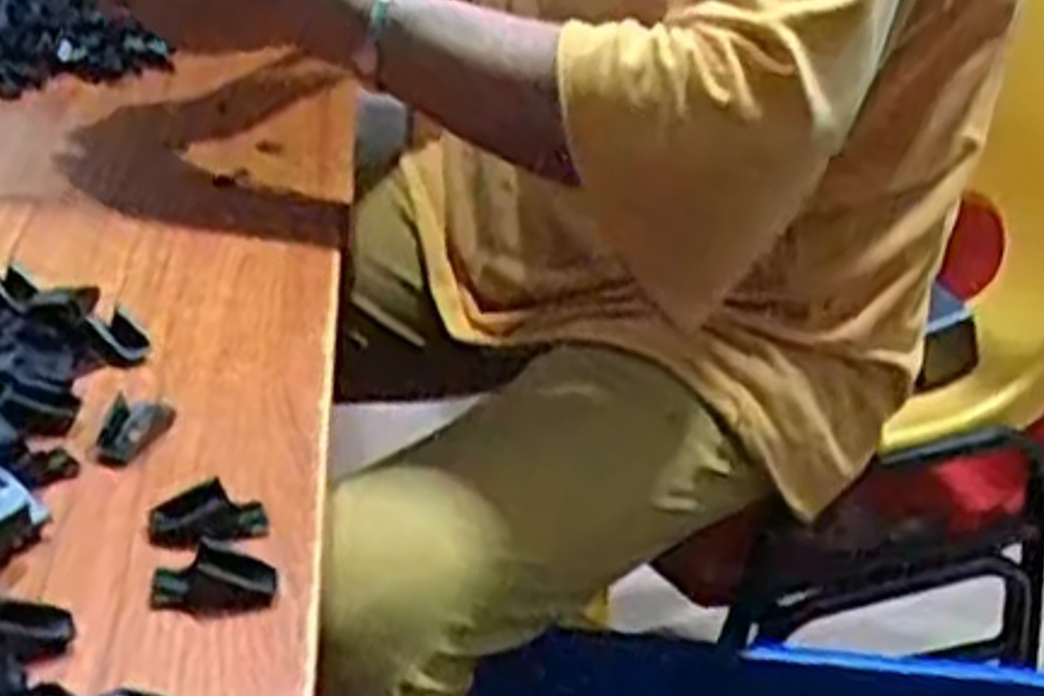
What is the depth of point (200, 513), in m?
0.53
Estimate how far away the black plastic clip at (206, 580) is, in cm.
49.7
